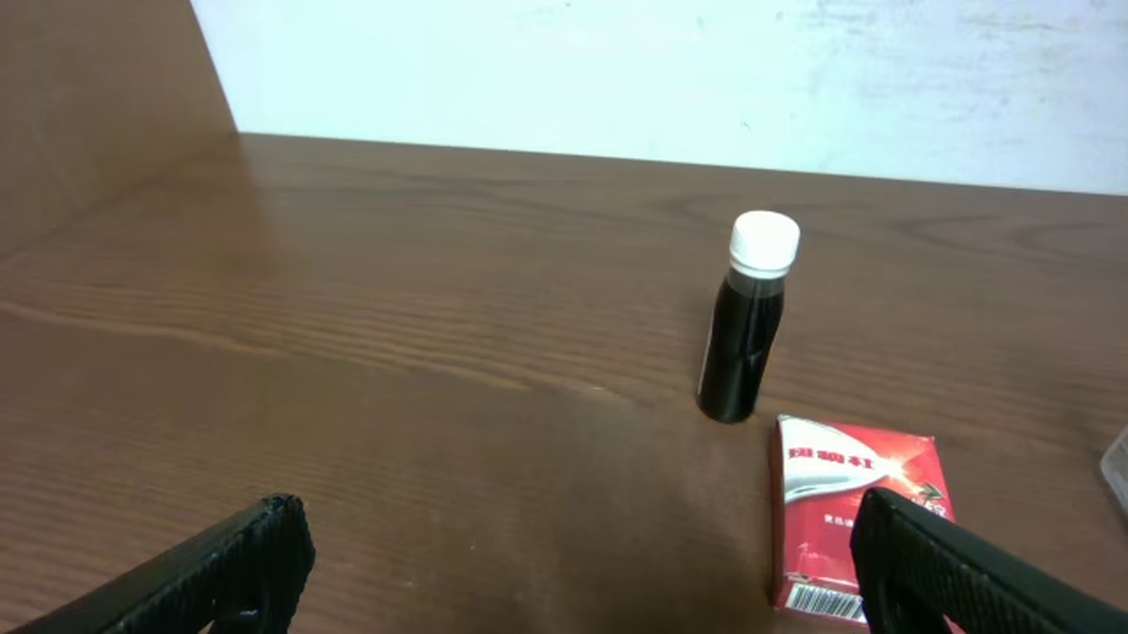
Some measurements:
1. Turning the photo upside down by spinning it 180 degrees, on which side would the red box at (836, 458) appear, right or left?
Left
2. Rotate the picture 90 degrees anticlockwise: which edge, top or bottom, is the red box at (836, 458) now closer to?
Top
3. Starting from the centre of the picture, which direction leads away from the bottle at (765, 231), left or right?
Left
